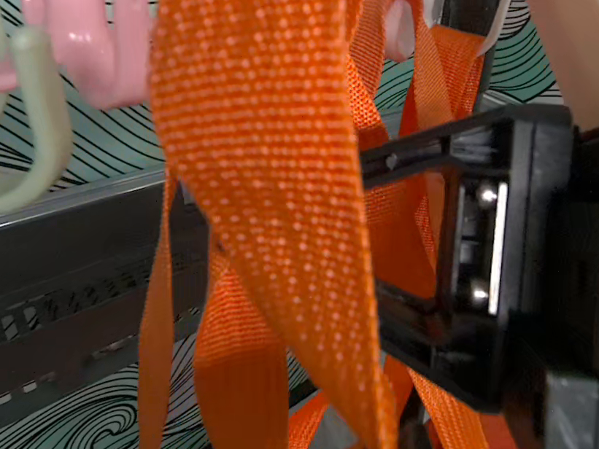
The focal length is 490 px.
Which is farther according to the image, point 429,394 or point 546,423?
point 429,394

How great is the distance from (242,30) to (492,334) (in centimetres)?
8.0

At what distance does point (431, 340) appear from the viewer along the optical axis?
116mm

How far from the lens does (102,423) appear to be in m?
0.640

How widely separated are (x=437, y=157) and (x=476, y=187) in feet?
0.039

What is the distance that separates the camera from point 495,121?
105 millimetres

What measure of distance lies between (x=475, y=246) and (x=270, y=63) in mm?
67

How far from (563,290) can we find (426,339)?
0.112ft

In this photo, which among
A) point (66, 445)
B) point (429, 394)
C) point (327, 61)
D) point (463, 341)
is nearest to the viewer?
point (327, 61)

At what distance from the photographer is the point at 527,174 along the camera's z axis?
0.102 m

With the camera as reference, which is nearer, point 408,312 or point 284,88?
point 284,88

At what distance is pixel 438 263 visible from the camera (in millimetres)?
121

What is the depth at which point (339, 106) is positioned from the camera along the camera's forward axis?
0.067 meters

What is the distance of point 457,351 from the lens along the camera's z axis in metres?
0.113

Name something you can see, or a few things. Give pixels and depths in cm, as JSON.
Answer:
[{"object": "strap", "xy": [260, 55], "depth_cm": 7.1}]

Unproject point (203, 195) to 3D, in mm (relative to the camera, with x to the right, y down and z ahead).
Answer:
(-14, -5, 83)

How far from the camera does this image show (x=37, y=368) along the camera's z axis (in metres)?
0.363

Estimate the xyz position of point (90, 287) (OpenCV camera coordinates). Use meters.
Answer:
(-0.175, 0.047, 0.484)
